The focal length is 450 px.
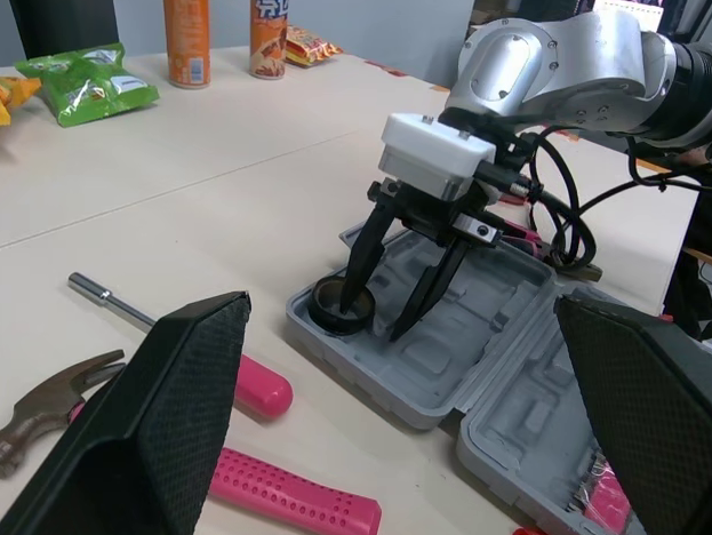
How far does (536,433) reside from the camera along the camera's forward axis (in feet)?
0.816

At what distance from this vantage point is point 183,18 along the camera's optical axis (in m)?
0.582

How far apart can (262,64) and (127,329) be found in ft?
1.799

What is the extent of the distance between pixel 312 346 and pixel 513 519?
0.140 meters

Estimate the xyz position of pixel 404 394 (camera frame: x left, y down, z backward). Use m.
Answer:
(-0.027, 0.070, -0.250)

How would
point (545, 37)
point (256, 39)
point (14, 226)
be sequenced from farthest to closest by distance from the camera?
1. point (256, 39)
2. point (14, 226)
3. point (545, 37)

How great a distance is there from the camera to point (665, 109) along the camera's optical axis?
26.9cm

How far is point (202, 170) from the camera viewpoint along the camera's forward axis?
0.447 m

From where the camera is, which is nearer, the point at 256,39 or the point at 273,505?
the point at 273,505

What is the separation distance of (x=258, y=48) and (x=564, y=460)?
669 millimetres

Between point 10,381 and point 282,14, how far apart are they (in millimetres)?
608

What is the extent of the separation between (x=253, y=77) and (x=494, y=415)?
0.644m

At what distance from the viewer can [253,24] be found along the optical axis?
0.663 metres

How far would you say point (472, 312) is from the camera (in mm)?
322

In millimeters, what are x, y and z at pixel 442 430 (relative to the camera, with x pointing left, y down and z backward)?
(-48, 89, -247)

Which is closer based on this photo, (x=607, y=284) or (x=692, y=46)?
(x=692, y=46)

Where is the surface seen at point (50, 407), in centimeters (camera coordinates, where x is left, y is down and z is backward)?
(14.9, 6.8, -22.1)

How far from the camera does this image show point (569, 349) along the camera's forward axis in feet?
0.314

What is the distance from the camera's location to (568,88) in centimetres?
24.6

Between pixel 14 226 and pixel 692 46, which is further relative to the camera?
pixel 14 226

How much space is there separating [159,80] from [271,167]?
299 millimetres

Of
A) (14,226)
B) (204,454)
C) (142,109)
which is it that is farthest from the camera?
(142,109)

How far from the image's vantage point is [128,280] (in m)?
0.309
